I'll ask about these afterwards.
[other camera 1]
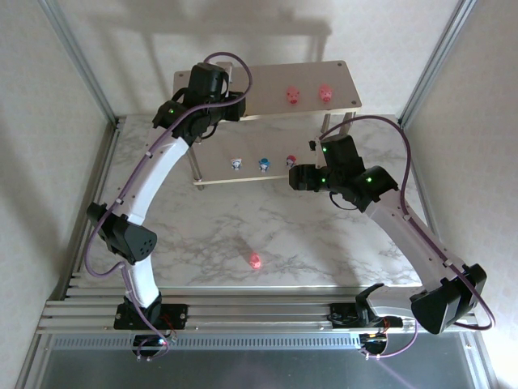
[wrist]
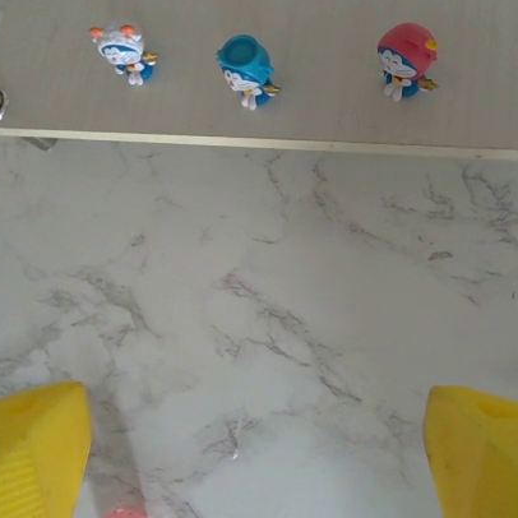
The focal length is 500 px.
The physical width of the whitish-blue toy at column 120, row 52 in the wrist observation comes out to 0.028 m.
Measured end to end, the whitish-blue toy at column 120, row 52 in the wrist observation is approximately 0.045 m.
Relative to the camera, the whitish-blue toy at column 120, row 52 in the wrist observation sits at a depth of 0.324 m.
